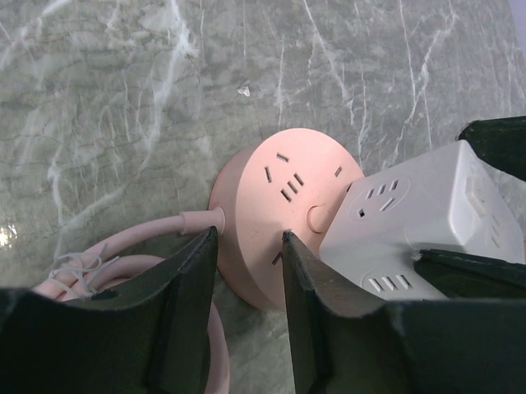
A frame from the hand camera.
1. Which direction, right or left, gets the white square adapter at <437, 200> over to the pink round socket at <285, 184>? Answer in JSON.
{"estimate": "left"}
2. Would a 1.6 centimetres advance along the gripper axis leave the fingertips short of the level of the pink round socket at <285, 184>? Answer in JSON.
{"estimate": true}
